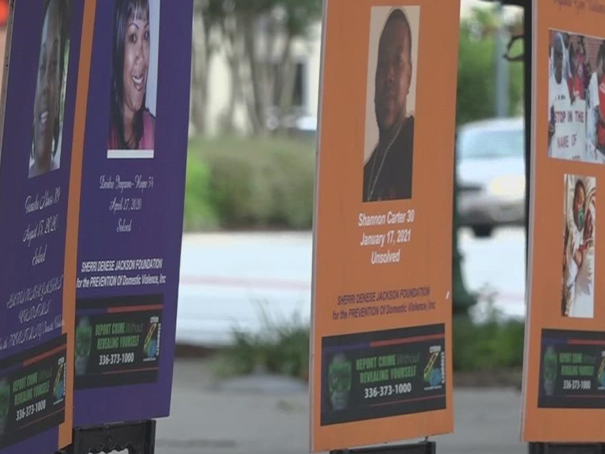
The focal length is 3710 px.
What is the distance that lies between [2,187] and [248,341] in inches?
707

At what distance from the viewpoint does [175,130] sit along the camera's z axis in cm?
1030

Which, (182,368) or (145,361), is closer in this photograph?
(145,361)

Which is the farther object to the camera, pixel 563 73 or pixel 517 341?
pixel 517 341

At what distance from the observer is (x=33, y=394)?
882 cm

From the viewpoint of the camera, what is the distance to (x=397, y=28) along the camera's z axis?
32.1 ft

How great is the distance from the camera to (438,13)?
394 inches

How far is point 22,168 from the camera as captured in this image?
8475 millimetres

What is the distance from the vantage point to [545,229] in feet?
33.2

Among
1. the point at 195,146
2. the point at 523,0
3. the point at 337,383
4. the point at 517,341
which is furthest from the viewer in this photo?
the point at 195,146

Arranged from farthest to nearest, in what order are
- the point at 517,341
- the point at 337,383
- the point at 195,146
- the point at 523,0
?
the point at 195,146 → the point at 517,341 → the point at 523,0 → the point at 337,383

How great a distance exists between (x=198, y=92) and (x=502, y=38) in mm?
10932

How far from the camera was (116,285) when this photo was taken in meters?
10.0

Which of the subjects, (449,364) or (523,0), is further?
(523,0)

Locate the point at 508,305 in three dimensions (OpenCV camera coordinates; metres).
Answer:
(2.02, 0.77, 36.48)

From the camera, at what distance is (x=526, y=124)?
1084 cm

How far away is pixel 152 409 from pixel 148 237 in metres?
0.51

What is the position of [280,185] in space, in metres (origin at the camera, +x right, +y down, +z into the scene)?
(-0.37, -0.71, 63.04)

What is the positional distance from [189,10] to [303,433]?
36.4ft

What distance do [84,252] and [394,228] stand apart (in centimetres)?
83

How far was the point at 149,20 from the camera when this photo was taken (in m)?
10.2

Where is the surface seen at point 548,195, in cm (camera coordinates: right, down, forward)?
(67, -9, 1015)

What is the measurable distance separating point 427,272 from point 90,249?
91 centimetres
